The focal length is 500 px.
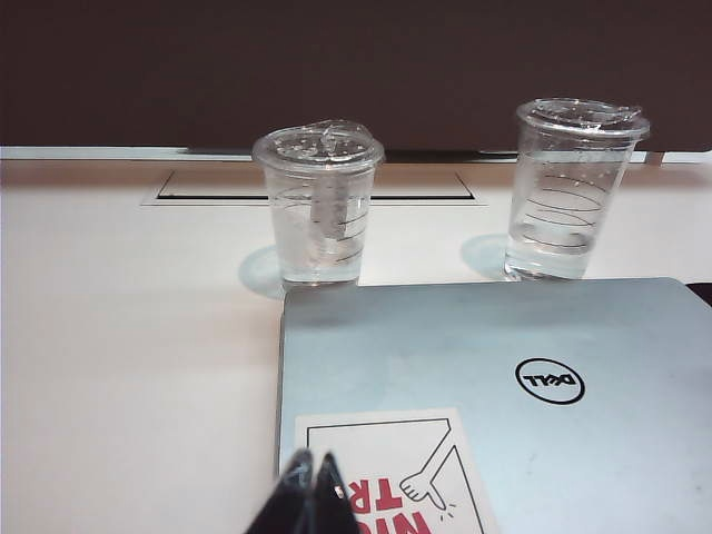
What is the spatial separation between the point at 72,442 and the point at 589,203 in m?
0.38

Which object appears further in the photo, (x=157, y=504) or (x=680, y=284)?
(x=680, y=284)

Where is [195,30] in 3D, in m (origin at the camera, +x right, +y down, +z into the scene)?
(-0.207, -0.290, 0.619)

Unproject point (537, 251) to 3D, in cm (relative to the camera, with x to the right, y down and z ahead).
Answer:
(14.5, -1.4, 42.5)

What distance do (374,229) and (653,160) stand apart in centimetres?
51.6

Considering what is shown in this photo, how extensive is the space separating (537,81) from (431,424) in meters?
0.58

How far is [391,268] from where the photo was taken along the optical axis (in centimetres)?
47.1

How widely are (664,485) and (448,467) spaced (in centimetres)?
10.7

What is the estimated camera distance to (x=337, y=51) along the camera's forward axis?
25.60 inches

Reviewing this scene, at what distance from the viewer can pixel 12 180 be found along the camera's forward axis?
0.62 m

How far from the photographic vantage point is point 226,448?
285mm

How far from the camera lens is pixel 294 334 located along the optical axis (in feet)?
1.14

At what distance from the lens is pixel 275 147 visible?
0.37 m

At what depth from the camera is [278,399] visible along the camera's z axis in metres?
0.30

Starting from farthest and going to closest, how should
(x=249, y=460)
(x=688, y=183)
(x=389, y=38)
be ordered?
(x=688, y=183), (x=389, y=38), (x=249, y=460)

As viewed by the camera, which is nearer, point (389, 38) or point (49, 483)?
point (49, 483)

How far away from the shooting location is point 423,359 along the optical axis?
1.070 ft

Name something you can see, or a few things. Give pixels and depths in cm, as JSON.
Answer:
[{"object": "laptop", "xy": [478, 346], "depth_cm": 34.0}]
